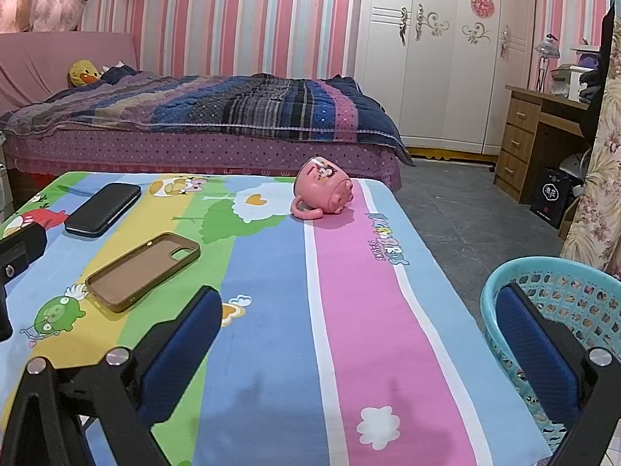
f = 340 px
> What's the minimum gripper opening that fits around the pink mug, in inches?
About 3.3 in.
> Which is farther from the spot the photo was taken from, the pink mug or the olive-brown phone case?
The pink mug.
